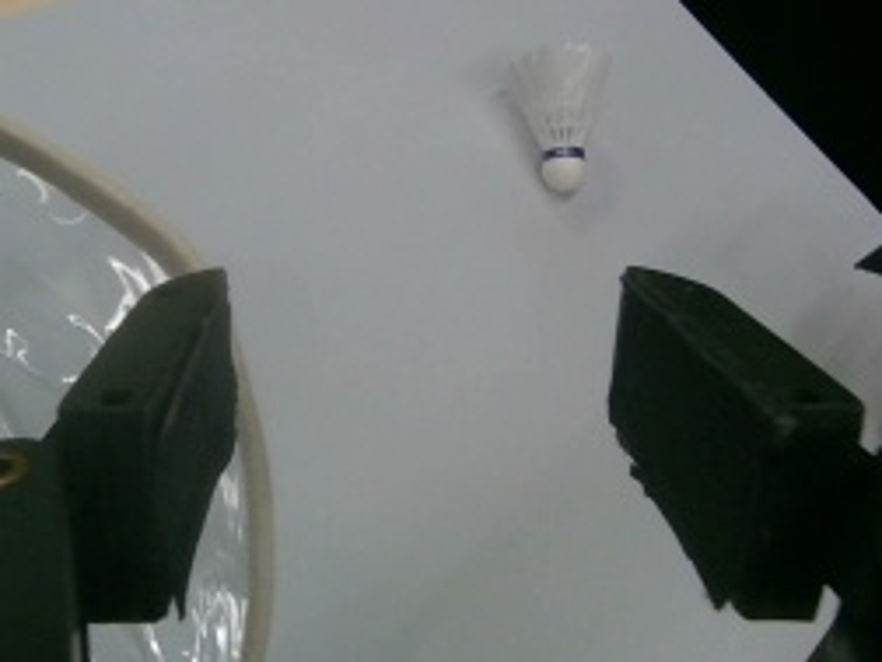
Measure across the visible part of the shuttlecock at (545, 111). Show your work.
True span ≈ 4.7 cm
Edges: (515, 104), (593, 123)
Span in pixels = √((593 - 515)² + (123 - 104)²) = 80 px
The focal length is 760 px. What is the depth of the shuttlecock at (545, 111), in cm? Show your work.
Depth = focal length · true span / span in pixels = 760 · 4.7 / 80 = 44.6 cm
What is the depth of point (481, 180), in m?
0.445
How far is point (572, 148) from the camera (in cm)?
44.2
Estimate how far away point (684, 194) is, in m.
0.493
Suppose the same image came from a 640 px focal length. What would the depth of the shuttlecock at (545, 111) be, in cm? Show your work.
Depth = focal length · true span / span in pixels = 640 · 4.7 / 80 = 37.6 cm
